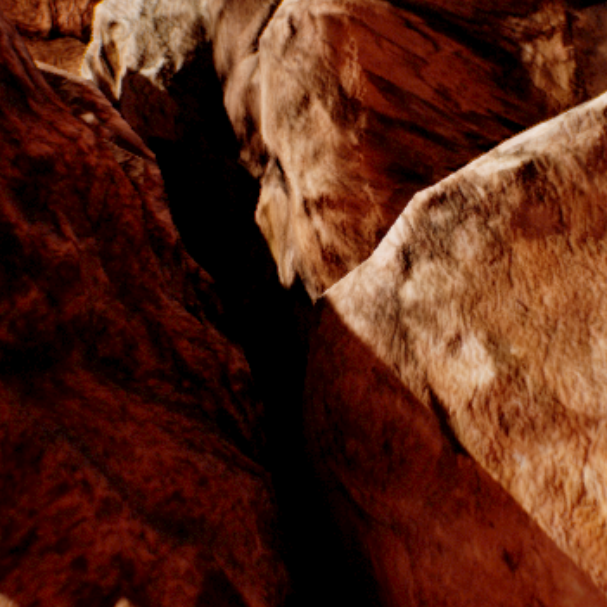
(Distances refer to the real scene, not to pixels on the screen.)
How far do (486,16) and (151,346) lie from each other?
699 centimetres

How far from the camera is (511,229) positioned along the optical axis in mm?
4403

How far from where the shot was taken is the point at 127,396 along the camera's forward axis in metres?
4.83

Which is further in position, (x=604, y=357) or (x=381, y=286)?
(x=381, y=286)

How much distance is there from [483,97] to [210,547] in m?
6.48

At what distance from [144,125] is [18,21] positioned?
20.2 metres

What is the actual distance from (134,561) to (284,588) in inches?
60.0

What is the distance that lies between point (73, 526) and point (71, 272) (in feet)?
6.57

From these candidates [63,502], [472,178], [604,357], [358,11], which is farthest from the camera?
[358,11]

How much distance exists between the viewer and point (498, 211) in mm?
4443

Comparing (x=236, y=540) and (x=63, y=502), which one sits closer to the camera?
(x=63, y=502)

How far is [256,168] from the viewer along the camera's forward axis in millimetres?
10909

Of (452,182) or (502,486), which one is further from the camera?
(452,182)

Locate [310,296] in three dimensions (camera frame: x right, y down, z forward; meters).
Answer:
(0.14, -0.13, 7.68)

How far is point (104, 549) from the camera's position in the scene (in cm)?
332

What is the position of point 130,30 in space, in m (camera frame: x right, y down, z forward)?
(-3.73, -6.05, 12.34)

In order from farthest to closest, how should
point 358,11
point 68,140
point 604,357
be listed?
point 358,11 → point 68,140 → point 604,357

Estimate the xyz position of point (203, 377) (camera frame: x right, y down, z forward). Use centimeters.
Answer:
(-95, 71, 597)

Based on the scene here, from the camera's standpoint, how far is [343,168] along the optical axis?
6.93 m

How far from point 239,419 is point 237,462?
1.25 metres

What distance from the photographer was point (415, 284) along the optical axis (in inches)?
183

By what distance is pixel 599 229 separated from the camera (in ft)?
13.6

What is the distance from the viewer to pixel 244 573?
395 centimetres
